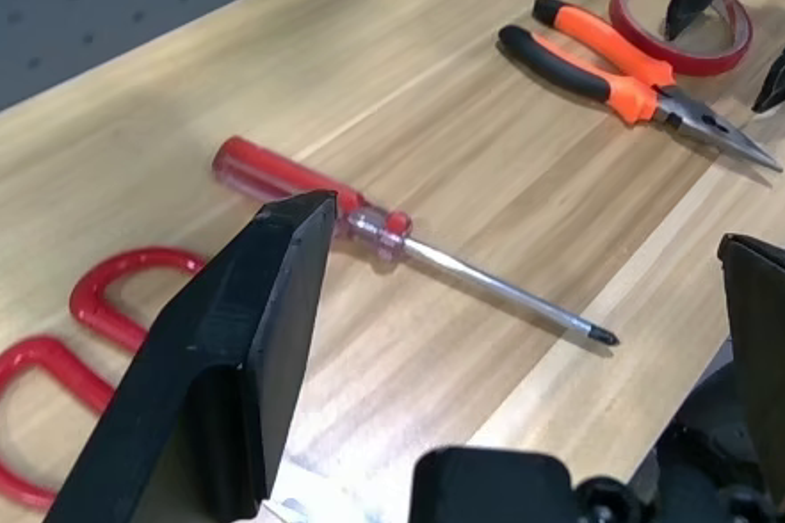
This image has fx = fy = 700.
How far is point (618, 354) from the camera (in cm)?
28.8
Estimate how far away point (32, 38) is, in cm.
27.9
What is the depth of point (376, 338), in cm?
28.1
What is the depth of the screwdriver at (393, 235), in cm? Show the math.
Actual size ≈ 18.6 cm
Opposite edges: (217, 153), (618, 340)
Size in pixels = √((618 - 217)² + (340 - 153)²) = 442 px
Distance = focal length × actual size / size in pixels = 700 × 18.6 / 442 = 29.5 cm
